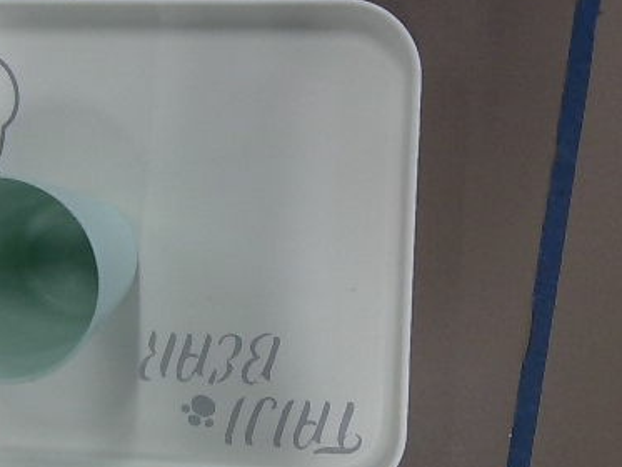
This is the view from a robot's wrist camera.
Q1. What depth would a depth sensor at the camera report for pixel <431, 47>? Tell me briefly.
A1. From the viewpoint of this photo, pixel <431, 47> is 13.5 in away.

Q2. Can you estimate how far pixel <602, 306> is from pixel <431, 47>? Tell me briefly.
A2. Pixel <602, 306> lies at a distance from pixel <431, 47> of about 5.4 in.

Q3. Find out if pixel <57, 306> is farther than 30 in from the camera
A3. no

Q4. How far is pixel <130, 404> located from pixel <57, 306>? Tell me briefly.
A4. Pixel <57, 306> lies at a distance from pixel <130, 404> of about 2.3 in.

